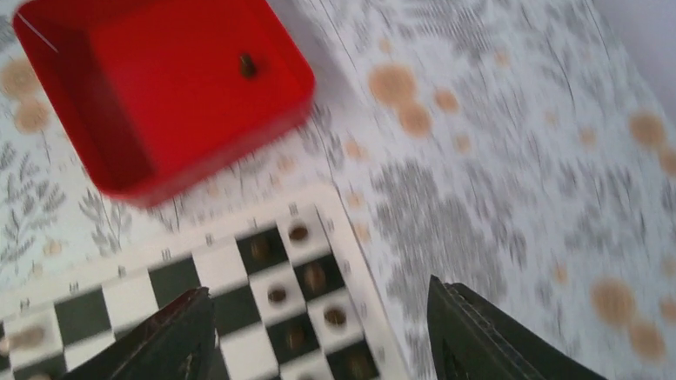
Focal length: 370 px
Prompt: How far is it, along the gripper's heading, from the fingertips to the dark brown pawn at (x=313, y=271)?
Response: 17.6 centimeters

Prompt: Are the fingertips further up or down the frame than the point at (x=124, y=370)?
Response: up

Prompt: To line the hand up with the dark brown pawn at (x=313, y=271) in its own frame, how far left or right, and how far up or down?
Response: 1.4 centimeters to the left; 13.7 centimeters down

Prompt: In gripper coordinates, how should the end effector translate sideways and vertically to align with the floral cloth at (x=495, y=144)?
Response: 15.8 centimeters to the right; 5.6 centimeters down

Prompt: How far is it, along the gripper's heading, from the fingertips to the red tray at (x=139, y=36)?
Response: 29.8 centimeters

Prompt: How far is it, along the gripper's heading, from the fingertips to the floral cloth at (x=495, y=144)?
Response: 26.8 centimeters

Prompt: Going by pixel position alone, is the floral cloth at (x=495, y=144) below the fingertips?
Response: no

